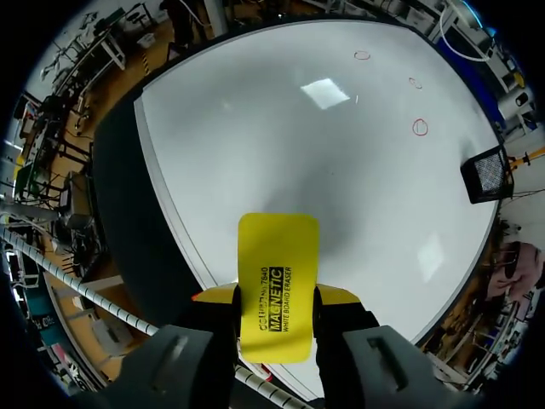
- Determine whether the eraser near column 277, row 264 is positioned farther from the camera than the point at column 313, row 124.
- No
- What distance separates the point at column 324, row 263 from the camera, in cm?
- About 16.6 centimeters from the camera.
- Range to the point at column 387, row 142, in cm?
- Roughly 18.1 centimeters from the viewpoint.
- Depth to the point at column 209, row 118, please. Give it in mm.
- The point at column 209, row 118 sits about 185 millimeters away.
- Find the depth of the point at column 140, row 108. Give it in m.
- About 0.191 meters from the camera.
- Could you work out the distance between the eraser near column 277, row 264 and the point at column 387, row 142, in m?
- Roughly 0.197 meters.
